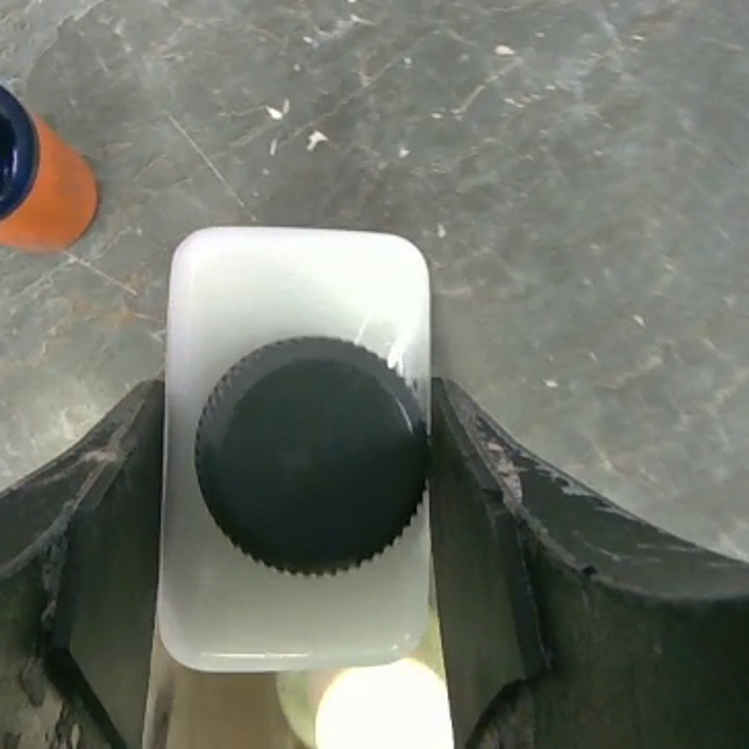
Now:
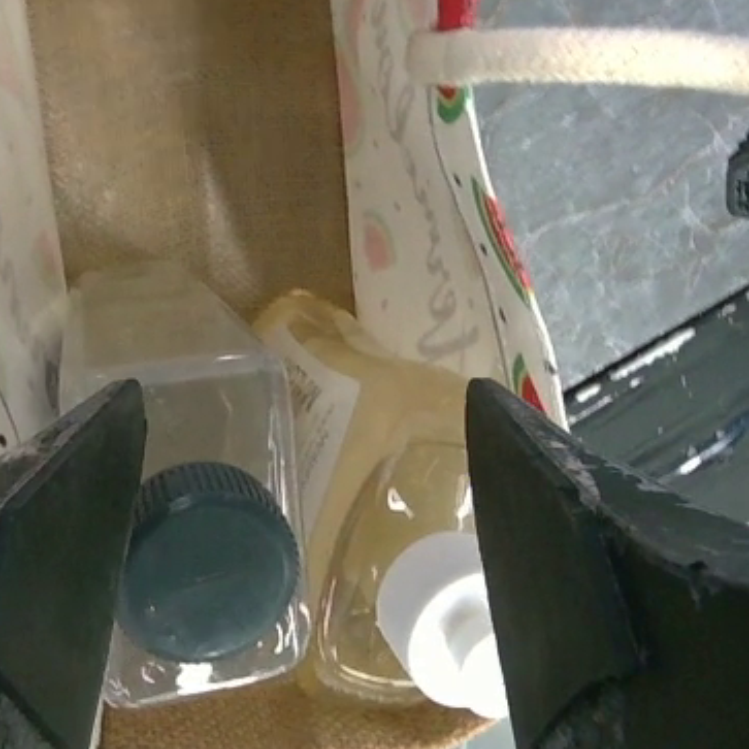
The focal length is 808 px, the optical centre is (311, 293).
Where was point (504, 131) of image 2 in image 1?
hidden
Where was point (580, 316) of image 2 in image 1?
hidden
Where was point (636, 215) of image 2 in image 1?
hidden
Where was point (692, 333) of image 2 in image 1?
hidden
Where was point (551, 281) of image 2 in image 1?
hidden
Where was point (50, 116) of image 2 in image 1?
hidden
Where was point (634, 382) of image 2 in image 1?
hidden
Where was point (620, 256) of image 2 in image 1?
hidden
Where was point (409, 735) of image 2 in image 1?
out of view
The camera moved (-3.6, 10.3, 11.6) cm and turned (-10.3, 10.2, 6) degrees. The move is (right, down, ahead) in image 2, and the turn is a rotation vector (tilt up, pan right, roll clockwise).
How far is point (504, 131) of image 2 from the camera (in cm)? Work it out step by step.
Match in image 1: hidden, so can't triangulate
Depth ≈ 34.0 cm
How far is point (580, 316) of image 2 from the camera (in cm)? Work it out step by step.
Match in image 1: hidden, so can't triangulate
Depth ≈ 36.4 cm
